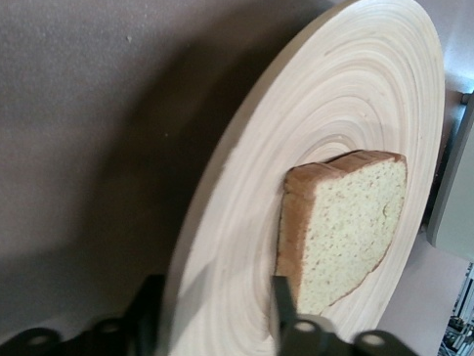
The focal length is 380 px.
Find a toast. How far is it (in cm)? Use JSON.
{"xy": [351, 222], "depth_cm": 24.0}
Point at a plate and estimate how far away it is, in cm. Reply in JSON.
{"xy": [336, 94], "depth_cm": 21.1}
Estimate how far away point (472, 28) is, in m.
0.45
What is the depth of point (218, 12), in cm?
16.5
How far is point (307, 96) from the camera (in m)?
0.19
